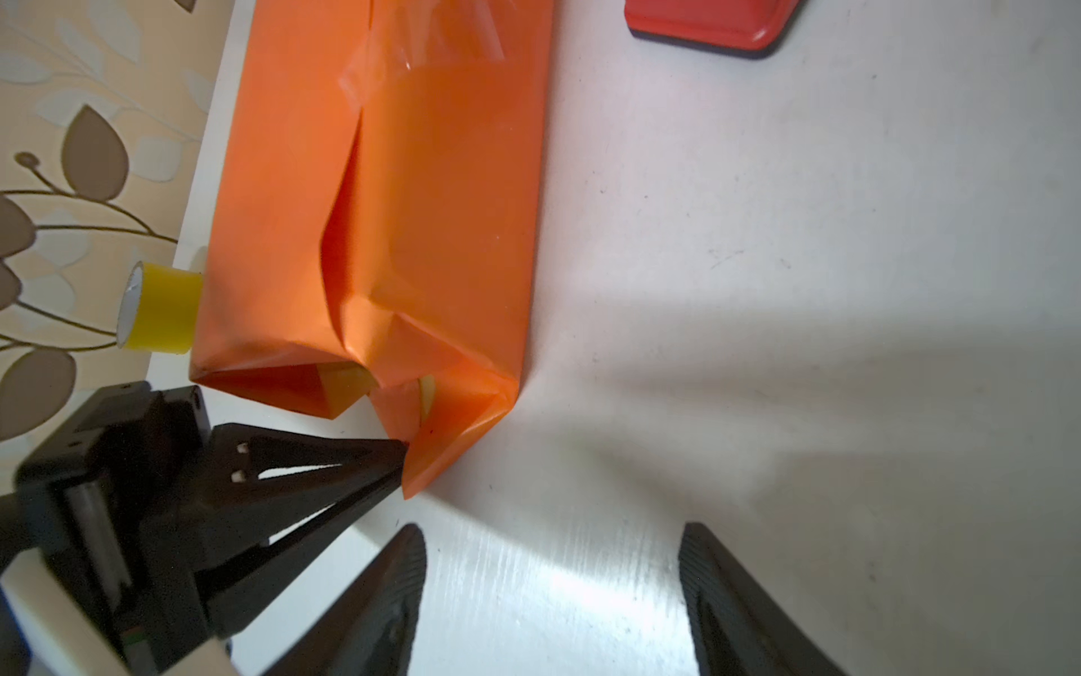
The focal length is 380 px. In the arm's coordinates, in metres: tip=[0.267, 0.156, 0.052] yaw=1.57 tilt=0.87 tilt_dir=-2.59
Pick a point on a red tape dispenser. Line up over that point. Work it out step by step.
Red tape dispenser: at (733, 26)
Spot straight below the gripper: (612, 513)
Gap right in the picture ≈ 0.055 m
Gap up in the picture ≈ 0.143 m
Picture right, in the arm's axes = (cos(yaw), sin(yaw)) = (cos(1.57), sin(1.57)) = (0.001, 1.000)
Picture up, in the arm's axes = (-sin(yaw), cos(yaw)) = (-1.000, 0.001)
Move = gap right * picture right + gap up * picture up = 0.055 * (0.001, 1.000) + 0.143 * (-1.000, 0.001) = (-0.143, 0.055) m
New position = tip + move = (0.267, 0.156) + (-0.143, 0.055) = (0.124, 0.211) m
Distance to move = sqrt((-0.143)^2 + 0.055^2) = 0.153 m
Lined up before the move (within 0.02 m)? 0.153 >= 0.02, so no
